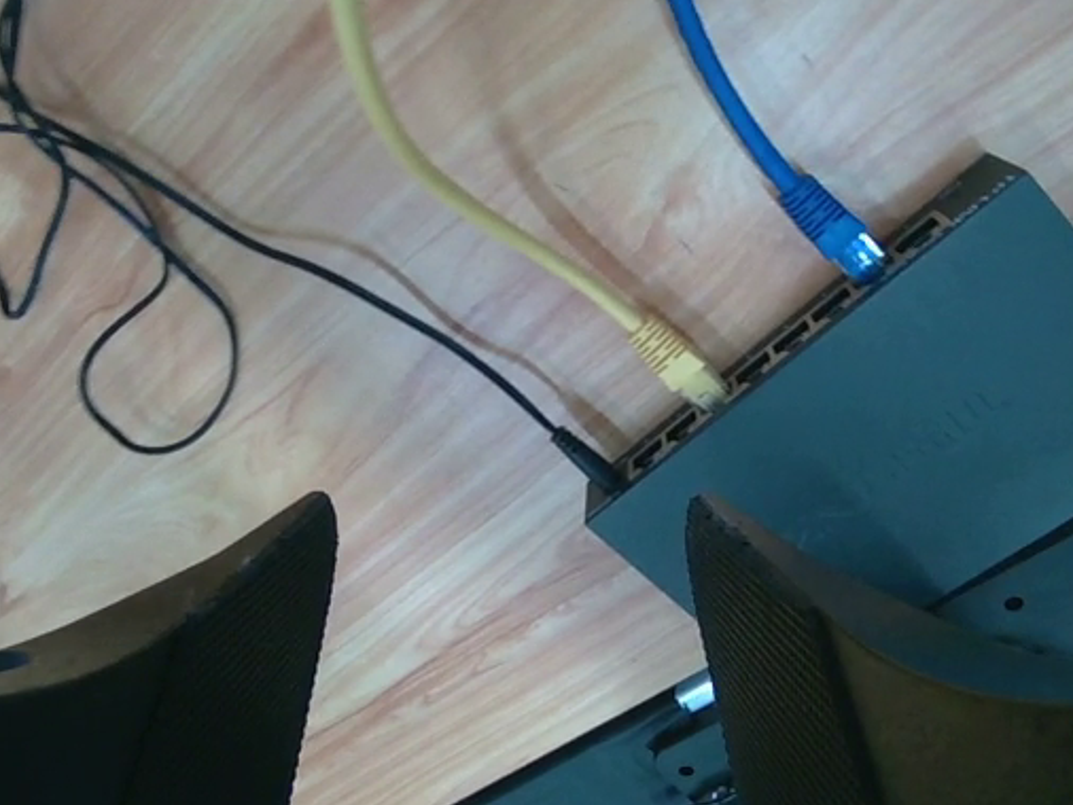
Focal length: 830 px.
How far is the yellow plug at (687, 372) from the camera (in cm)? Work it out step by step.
True size ~ 3.4 cm
Edge pixels: (641, 326), (719, 404)
Apparent size = sqrt((719 - 641)**2 + (404 - 326)**2) = 110 px
Distance from the camera = focal length * true size / apparent size = 830 * 3.4 / 110 = 25.7 cm
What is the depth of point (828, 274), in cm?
24.6
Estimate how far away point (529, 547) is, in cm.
30.4
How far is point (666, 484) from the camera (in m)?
0.256
